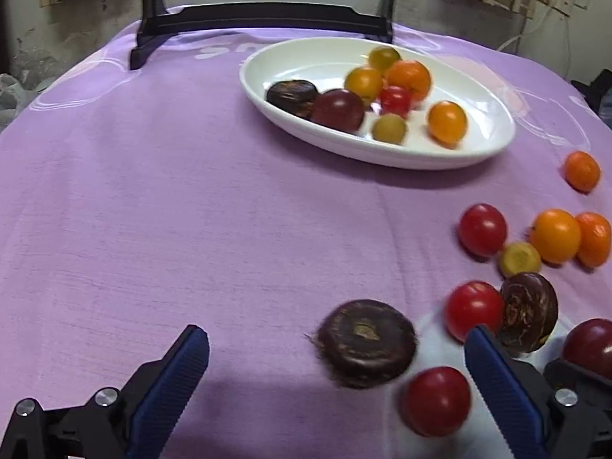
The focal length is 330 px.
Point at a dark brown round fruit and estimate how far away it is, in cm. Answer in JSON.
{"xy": [365, 341], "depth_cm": 12.6}
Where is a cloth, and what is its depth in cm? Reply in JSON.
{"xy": [141, 204], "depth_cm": 17.9}
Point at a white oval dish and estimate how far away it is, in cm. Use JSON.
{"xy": [321, 60], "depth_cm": 33.2}
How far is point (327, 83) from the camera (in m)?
0.309
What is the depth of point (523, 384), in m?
0.073
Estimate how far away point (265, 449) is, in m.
0.110
